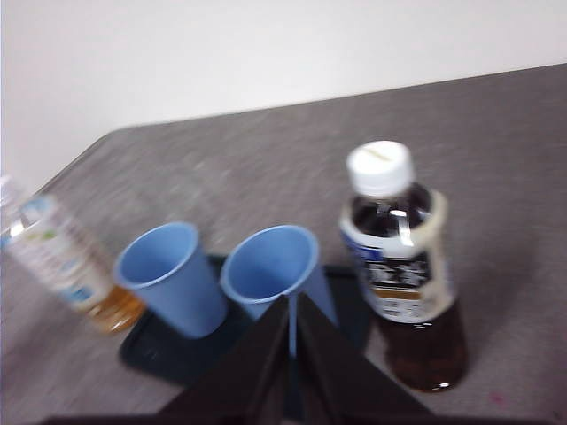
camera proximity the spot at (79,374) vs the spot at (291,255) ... spot at (291,255)
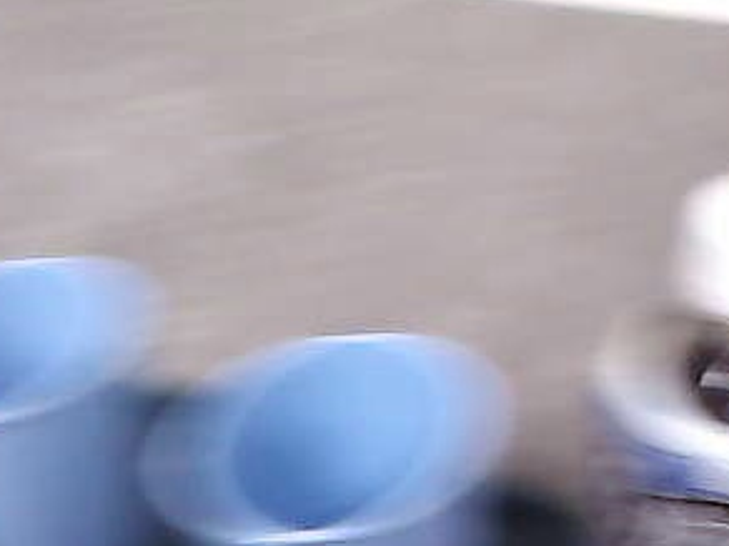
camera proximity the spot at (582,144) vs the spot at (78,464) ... spot at (78,464)
